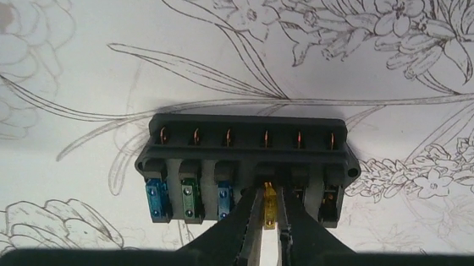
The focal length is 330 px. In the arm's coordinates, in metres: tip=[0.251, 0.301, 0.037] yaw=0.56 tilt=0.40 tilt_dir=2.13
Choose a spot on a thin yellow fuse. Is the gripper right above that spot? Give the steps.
Thin yellow fuse: pixel (269, 194)
Spot straight below the gripper: (260, 194)
Error right in the image: about 0.004 m
Error up in the image: about 0.002 m
Image right, in the arm's axes = (cos(yaw), sin(yaw)) = (cos(0.56), sin(0.56)) = (0.847, 0.531)
Image up, in the arm's axes = (-sin(yaw), cos(yaw)) = (-0.531, 0.847)
Move = error right * image right + error up * image up = 0.004 * (0.847, 0.531) + 0.002 * (-0.531, 0.847) = (0.002, 0.004) m
Goal = tip + move = (0.251, 0.301) + (0.002, 0.004) = (0.253, 0.305) m
Length of the move = sqrt(0.002^2 + 0.004^2) = 0.004 m
Lined up (within 0.02 m)? 0.004 < 0.02, so yes
